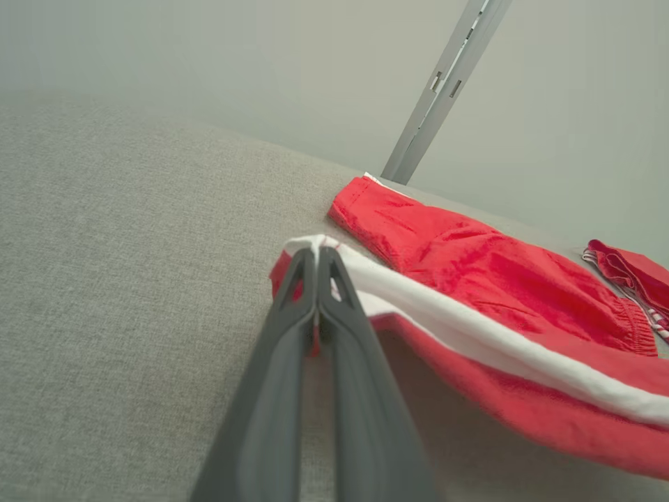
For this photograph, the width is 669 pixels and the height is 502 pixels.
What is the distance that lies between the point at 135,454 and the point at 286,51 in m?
0.665

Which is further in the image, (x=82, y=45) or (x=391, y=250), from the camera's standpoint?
(x=82, y=45)

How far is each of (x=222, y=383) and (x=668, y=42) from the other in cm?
99.7

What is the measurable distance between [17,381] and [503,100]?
852 mm

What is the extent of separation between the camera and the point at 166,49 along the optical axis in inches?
23.14

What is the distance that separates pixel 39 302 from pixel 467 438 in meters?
0.255

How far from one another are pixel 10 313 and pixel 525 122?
89.0cm

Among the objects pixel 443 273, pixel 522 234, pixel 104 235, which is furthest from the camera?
pixel 522 234

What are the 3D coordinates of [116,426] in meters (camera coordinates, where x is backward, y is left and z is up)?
(-0.143, 0.098, -0.079)

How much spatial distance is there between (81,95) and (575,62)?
0.863 metres

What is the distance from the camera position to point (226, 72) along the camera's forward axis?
24.65 inches

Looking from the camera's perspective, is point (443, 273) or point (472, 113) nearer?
point (443, 273)

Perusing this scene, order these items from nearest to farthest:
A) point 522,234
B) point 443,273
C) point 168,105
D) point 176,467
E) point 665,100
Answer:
point 176,467 → point 443,273 → point 522,234 → point 168,105 → point 665,100

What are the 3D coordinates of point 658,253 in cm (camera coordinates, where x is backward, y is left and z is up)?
(-104.8, -94.6, -0.7)

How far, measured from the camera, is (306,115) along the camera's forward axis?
0.695m

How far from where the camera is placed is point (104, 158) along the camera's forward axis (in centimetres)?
27.1

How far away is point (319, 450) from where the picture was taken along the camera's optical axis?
6.85 inches

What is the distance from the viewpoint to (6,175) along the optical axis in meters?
0.217

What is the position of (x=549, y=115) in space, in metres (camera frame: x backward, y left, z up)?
(-0.752, -0.459, 0.291)

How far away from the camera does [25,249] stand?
0.595 feet

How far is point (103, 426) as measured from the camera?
0.141 m

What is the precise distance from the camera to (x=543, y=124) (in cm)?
76.5

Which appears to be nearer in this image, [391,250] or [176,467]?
[176,467]
